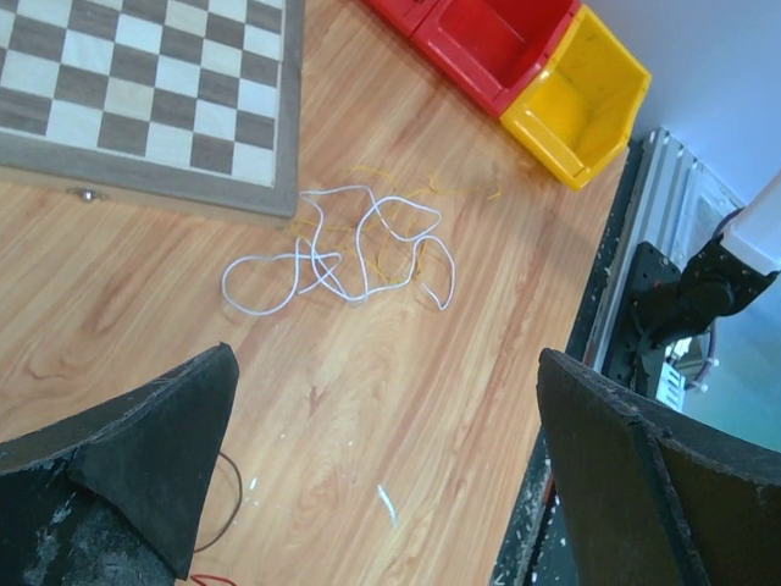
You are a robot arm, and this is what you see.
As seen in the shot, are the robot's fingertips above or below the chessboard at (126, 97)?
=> In the shot, the robot's fingertips are below the chessboard at (126, 97).
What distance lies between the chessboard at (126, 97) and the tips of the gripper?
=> Close to 0.343 m.
